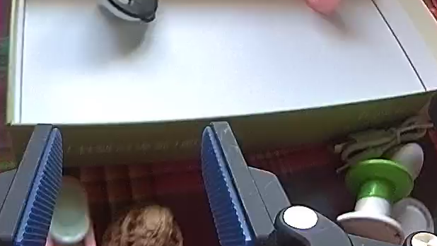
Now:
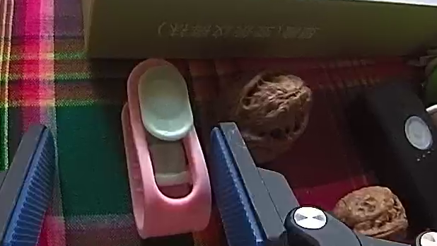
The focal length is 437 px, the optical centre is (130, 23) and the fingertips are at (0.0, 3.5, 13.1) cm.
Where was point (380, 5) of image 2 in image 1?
[290, 113]
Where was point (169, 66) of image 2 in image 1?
[73, 183]
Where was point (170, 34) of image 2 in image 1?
[80, 152]
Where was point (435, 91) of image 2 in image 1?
[351, 188]
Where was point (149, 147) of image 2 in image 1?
out of view
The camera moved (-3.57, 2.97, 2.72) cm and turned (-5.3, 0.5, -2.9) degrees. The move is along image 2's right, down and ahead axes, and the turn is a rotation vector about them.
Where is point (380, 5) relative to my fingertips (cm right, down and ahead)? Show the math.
Same point in image 1: (290, 113)
Lens distortion: too large to triangulate
Depth ≈ 13.7 cm
Right of the camera ≈ 8.9 cm
Down from the camera ≈ -0.7 cm
From the fingertips = (right, down, depth) - fingertips = (8.9, -0.7, 13.7) - (0.0, 3.5, 13.1) = (8.9, -4.2, 0.6) cm
Between the fingers? no
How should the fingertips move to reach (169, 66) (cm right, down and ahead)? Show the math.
Same point in image 1: (73, 183)
Lens distortion: significant, but it mostly cancels in the depth
With the camera's turn undone = (73, 183) rotated by (5.3, -0.5, 2.9) degrees = (64, 136)
Parallax in x = 64 - 169 = -105 px
Pixels from centre = 64 - 130 = -66 px
Depth = (focal length × move right - pixels from centre × move ahead) / parallax = (437 × (-3.57) - (-66) × 2.72) / (-105) = (-1560.09 - (-179.52)) / (-105) = -1380.57 / (-105) = 13.1 cm
Right of the camera = (x - centre x) × depth / focal length = (169 - 130) × 13.1 / 437 = 1.2 cm
Down from the camera = (y - centre y) × depth / focal length = (66 - 23) × 13.1 / 437 = 1.3 cm
From the fingertips = (right, down, depth) - fingertips = (1.2, 1.3, 13.1) - (0.0, 3.5, 13.1) = (1.2, -2.2, 0.0) cm
Between the fingers? no
